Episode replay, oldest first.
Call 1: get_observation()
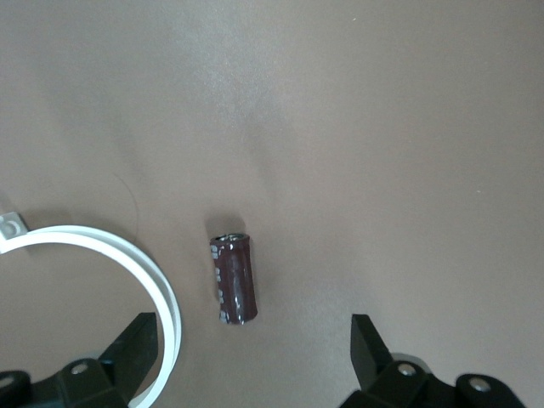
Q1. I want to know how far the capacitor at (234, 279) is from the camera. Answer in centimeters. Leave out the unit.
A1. 23.5

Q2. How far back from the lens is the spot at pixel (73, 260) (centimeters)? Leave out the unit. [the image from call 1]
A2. 25.4

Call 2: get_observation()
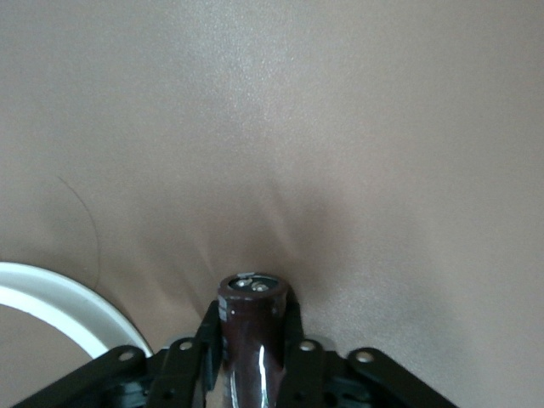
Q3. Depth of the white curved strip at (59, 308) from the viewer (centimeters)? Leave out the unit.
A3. 13.6

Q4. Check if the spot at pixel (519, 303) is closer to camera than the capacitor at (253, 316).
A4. Nope.

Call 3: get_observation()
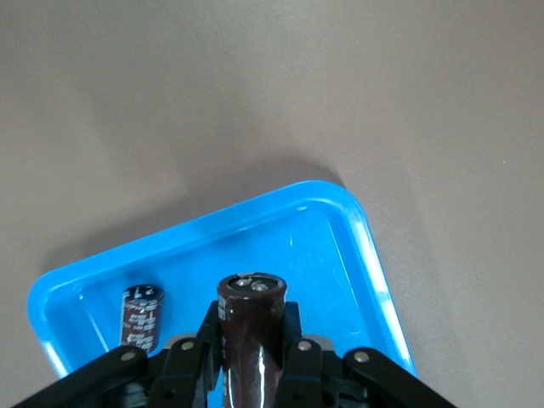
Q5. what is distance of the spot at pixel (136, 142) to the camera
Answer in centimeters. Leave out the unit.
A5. 24.6

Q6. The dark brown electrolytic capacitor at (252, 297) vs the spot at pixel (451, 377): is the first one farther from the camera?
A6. Nope.

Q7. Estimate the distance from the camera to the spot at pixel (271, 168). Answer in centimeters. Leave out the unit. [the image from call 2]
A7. 14.9

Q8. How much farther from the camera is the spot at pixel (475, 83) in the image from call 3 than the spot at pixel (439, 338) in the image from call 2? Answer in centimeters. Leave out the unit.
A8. 6.6

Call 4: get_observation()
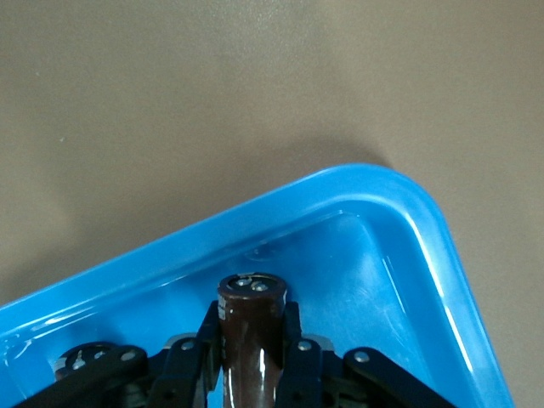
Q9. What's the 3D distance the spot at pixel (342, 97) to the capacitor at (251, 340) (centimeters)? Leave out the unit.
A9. 11.1

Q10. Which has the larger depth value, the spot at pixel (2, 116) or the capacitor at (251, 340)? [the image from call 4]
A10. spot at pixel (2, 116)

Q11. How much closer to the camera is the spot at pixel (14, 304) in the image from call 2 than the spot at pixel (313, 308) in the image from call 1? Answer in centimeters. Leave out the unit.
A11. 13.4

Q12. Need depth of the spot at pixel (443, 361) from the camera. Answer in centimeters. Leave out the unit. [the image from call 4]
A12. 14.6

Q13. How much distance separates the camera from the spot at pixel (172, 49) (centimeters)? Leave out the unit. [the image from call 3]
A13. 23.2

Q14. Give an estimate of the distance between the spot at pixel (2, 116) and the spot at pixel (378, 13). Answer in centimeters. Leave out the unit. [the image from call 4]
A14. 18.6

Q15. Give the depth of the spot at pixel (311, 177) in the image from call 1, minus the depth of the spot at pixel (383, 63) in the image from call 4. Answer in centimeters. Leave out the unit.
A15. 11.1

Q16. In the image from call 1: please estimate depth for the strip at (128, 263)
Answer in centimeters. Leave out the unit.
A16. 23.2

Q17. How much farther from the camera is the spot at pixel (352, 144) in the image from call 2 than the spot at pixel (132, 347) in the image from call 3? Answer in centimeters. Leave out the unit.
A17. 3.2

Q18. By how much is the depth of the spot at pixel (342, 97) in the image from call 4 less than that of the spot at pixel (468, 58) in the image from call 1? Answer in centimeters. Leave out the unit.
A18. 10.1

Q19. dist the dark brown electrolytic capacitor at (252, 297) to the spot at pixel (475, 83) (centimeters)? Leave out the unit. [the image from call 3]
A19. 21.1

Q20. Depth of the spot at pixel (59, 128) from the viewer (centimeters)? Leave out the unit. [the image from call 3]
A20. 24.8

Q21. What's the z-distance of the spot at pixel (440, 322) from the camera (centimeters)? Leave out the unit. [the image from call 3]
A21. 26.0

